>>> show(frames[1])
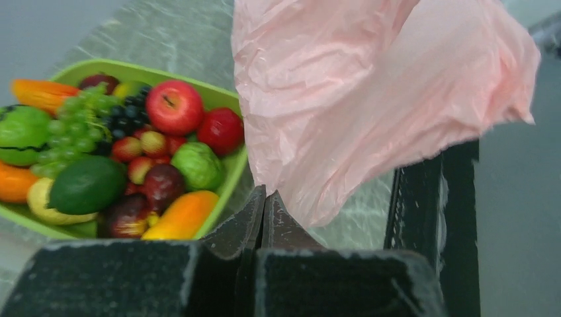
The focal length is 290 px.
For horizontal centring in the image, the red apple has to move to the right.
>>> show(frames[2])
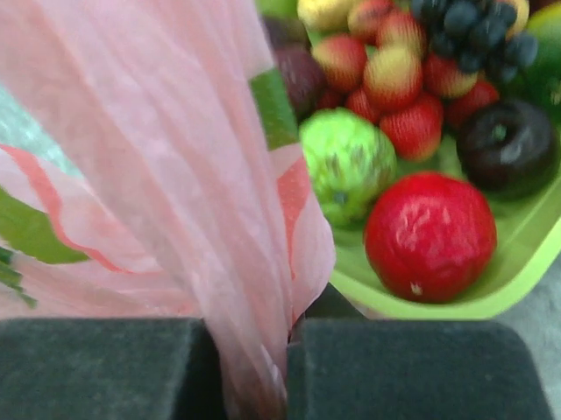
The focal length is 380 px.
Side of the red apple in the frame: right.
